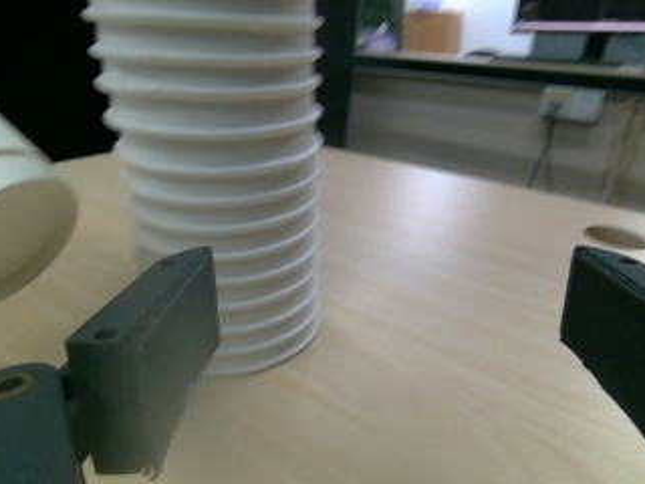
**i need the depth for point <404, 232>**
The camera is 13.9 inches from point <404, 232>.

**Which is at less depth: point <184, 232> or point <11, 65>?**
Point <184, 232> sits closer.

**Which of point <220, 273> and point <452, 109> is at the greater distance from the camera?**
Probably point <452, 109>.

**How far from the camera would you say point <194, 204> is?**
Maybe 6.5 inches.

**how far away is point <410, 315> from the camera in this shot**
Estimated at 9.7 inches.

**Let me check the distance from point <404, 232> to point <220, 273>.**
roughly 8.0 inches

